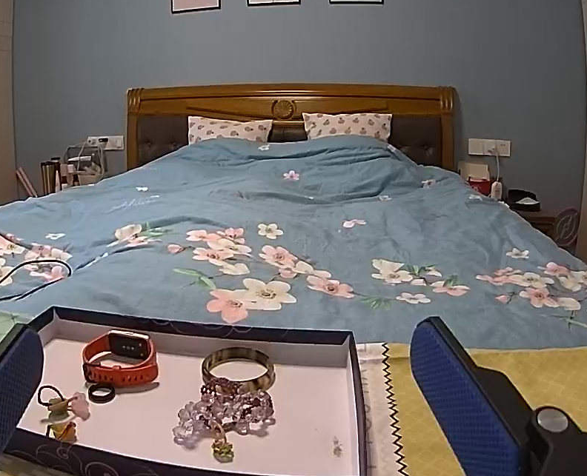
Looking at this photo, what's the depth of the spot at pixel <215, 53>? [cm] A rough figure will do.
~237 centimeters

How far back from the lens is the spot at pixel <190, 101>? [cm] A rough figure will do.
~237 centimeters

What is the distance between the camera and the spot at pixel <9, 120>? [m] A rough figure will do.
~2.55 meters

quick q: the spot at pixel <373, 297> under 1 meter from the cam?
Yes

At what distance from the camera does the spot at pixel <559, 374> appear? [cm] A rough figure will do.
~36 centimeters

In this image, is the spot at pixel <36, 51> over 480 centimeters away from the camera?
No

